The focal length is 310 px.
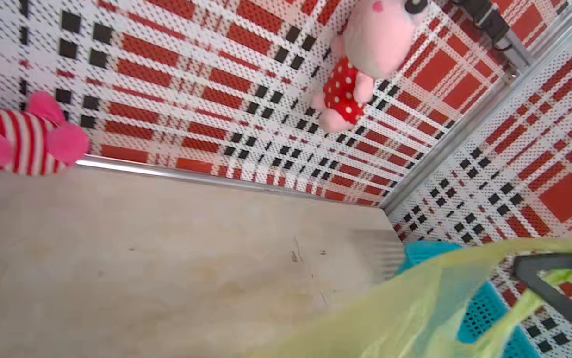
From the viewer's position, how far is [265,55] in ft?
1.664

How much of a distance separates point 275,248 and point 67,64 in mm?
380

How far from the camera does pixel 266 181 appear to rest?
27.69 inches

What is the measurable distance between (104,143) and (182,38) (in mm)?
209

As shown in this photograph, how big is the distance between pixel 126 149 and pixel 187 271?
0.236 m

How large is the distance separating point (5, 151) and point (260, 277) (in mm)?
341

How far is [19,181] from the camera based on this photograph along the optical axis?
417 mm

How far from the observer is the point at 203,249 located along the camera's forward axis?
1.583 ft

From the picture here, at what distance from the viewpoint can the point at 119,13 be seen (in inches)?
16.25

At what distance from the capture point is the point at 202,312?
413mm

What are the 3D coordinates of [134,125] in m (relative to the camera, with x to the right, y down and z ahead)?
(-0.238, -0.076, 0.527)

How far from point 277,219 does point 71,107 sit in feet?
1.175

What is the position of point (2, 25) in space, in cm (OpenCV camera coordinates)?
(-30.8, -15.3, 38.7)

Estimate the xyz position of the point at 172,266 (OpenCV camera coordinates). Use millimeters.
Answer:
(-156, 115, 437)

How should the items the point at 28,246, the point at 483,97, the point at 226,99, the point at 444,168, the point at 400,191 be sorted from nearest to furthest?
the point at 28,246
the point at 226,99
the point at 483,97
the point at 444,168
the point at 400,191

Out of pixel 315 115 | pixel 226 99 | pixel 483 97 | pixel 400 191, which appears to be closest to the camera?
pixel 226 99

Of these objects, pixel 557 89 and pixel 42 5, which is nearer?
pixel 42 5

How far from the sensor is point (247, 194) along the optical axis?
623 mm

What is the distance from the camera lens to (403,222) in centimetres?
87.8

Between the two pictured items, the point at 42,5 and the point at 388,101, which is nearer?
the point at 42,5

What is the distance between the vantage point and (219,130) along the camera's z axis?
0.586 m

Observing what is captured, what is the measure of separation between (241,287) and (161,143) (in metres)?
0.274

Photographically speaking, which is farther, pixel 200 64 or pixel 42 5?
pixel 200 64
